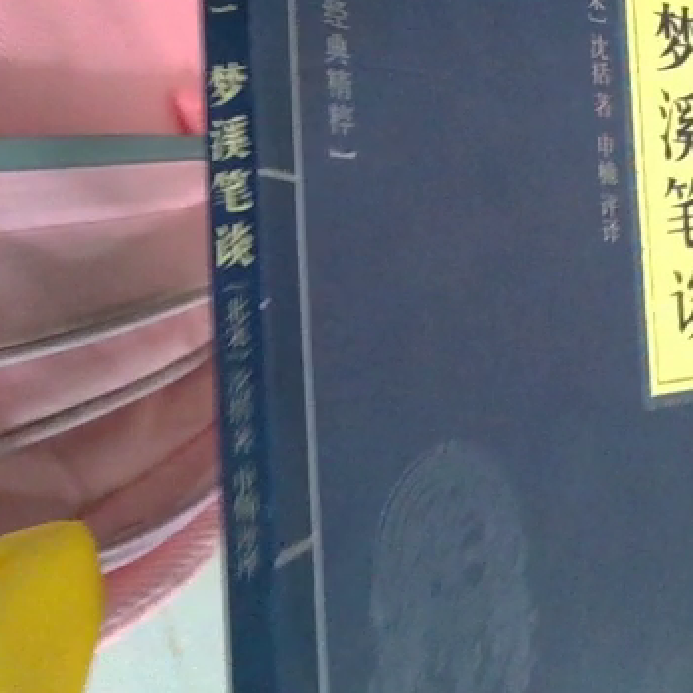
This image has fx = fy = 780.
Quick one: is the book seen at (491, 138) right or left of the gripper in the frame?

Right.

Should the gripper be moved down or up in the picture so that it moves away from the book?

Down.

